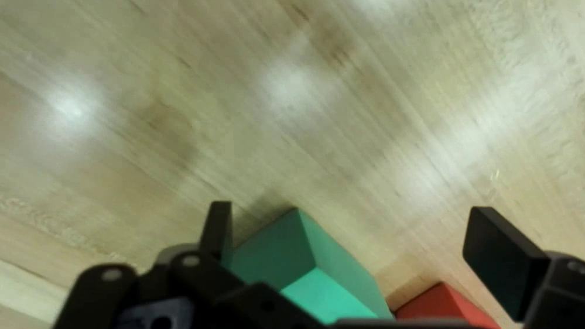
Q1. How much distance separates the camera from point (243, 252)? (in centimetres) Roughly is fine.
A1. Estimated at 20 centimeters.

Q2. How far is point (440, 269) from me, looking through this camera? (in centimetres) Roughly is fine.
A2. It's roughly 25 centimeters from the lens.

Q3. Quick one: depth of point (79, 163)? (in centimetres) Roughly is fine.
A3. Somewhere near 16 centimeters.

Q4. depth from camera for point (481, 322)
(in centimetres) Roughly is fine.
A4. I'd estimate 25 centimeters.

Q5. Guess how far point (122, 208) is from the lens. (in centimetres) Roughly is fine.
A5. Its depth is about 18 centimeters.

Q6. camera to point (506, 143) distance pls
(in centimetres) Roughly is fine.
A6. About 20 centimeters.

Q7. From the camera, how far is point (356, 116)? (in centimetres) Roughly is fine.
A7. Point (356, 116) sits about 18 centimeters away.

